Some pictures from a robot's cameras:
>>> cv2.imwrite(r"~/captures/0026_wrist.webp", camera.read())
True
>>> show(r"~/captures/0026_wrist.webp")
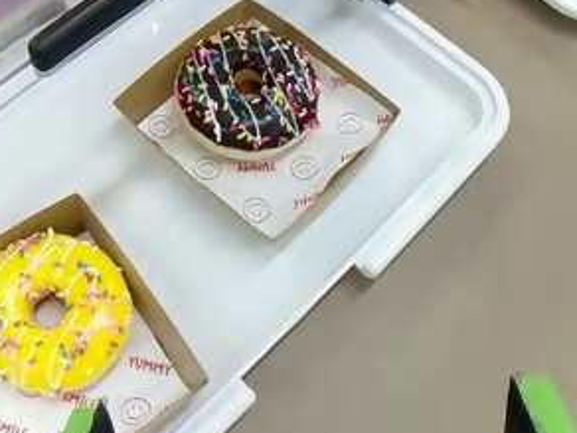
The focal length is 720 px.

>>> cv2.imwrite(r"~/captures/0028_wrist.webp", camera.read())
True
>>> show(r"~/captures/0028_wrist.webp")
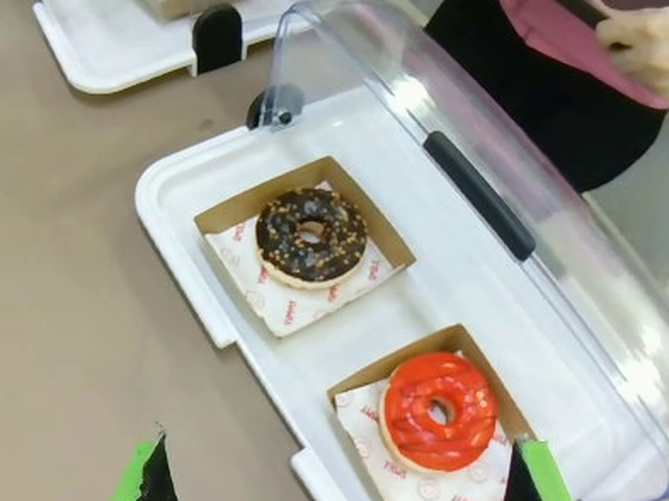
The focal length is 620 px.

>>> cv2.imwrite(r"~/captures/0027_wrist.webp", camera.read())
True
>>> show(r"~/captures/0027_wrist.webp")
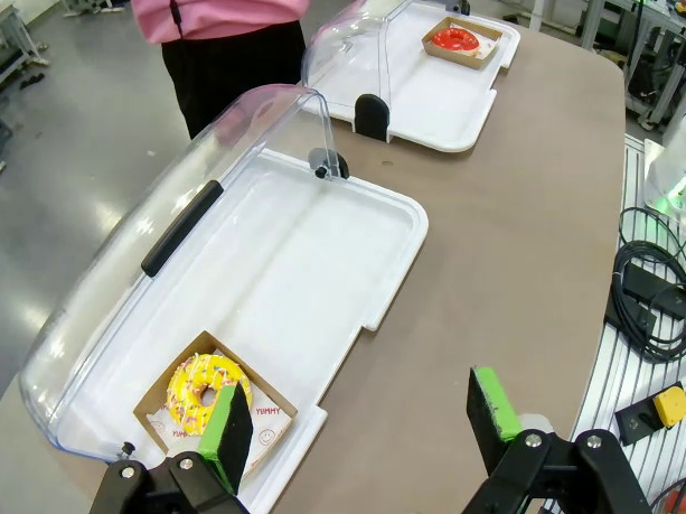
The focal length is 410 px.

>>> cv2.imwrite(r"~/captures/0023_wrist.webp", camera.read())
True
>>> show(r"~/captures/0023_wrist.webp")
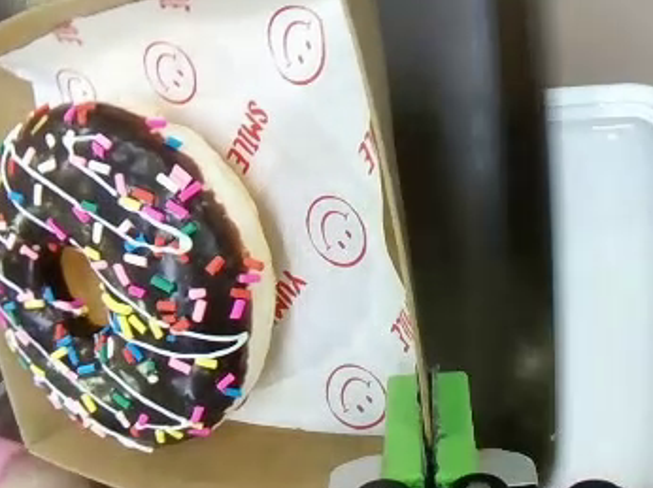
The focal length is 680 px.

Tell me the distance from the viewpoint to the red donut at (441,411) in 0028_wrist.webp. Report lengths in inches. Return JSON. {"value_in": 17.9}
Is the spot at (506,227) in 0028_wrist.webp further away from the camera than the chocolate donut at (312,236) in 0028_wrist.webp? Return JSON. {"value": false}
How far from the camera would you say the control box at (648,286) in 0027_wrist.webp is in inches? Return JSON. {"value_in": 22.8}
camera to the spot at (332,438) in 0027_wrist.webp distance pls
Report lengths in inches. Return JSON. {"value_in": 15.4}
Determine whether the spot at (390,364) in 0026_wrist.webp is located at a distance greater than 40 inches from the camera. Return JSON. {"value": false}
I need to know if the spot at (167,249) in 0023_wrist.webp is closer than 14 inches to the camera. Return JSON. {"value": true}
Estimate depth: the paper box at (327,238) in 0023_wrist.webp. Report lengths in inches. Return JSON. {"value_in": 7.0}
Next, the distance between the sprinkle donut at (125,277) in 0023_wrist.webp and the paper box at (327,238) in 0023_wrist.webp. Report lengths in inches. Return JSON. {"value_in": 2.1}
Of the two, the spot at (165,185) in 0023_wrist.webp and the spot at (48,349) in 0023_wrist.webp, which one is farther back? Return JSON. {"value": "spot at (48,349) in 0023_wrist.webp"}
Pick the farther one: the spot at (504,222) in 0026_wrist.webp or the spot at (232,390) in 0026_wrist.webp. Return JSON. {"value": "spot at (504,222) in 0026_wrist.webp"}
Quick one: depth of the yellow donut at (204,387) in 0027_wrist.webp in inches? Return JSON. {"value_in": 15.6}
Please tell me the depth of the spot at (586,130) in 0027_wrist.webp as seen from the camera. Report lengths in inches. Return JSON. {"value_in": 23.5}
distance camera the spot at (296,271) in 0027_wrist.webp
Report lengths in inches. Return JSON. {"value_in": 19.3}
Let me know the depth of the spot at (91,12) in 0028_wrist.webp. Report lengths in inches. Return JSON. {"value_in": 25.4}
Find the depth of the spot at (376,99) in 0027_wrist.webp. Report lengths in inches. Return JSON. {"value_in": 21.5}
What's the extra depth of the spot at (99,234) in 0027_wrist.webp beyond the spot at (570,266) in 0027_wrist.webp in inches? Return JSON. {"value_in": 48.8}
